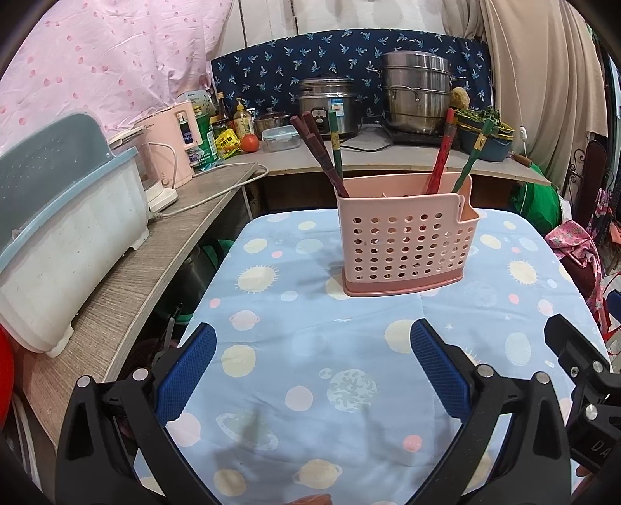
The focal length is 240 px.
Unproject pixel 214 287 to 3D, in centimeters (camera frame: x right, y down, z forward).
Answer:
(-16.1, 5.9, 37.3)

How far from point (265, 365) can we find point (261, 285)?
0.138 meters

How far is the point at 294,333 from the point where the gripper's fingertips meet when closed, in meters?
0.172

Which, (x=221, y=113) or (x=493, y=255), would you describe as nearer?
(x=493, y=255)

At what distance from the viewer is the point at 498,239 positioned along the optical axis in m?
0.364

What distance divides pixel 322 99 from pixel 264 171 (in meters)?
0.397

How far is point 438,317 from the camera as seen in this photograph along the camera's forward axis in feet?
0.884

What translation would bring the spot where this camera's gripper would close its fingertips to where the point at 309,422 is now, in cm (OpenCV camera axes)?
(-0.2, 13.9, 6.6)

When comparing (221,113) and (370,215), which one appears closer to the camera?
(370,215)

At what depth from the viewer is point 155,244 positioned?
378mm

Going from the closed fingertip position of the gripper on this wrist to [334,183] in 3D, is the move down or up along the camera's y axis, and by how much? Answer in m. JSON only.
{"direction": "up", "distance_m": 0.102}

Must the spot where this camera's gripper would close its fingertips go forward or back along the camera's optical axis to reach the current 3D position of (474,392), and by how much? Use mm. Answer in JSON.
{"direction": "back", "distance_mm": 75}

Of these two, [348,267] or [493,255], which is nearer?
[348,267]

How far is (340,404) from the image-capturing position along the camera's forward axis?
0.685 ft

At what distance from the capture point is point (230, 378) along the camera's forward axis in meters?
0.244

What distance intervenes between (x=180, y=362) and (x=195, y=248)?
0.566 m

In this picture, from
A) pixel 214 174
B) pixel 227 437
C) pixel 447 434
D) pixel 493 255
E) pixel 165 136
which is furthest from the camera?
pixel 214 174

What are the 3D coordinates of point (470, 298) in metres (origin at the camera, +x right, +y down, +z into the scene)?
(0.224, 0.066, 0.278)

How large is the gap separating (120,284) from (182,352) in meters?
0.346

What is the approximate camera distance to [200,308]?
340 millimetres

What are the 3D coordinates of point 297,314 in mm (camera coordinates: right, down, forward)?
(-19, 83, 312)

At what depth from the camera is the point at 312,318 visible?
0.303 meters

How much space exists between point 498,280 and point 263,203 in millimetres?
793

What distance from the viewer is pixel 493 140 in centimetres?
57.1

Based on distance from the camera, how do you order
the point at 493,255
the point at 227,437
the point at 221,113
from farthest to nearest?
1. the point at 221,113
2. the point at 493,255
3. the point at 227,437

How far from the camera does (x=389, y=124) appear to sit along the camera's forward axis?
81.5cm

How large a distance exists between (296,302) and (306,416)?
159mm
